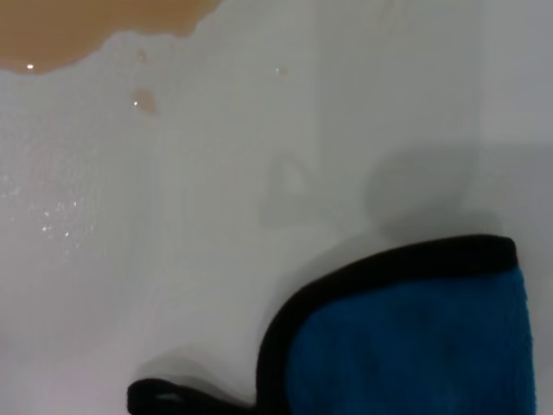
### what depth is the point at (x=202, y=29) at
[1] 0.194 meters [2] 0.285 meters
[1]

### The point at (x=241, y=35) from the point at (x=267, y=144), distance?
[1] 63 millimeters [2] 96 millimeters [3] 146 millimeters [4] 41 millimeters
[4]

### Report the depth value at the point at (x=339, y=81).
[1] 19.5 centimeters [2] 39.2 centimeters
[1]

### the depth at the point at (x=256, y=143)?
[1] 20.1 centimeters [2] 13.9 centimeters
[1]

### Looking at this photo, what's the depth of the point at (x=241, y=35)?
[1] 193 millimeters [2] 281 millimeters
[1]

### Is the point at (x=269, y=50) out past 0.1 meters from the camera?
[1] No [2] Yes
[2]

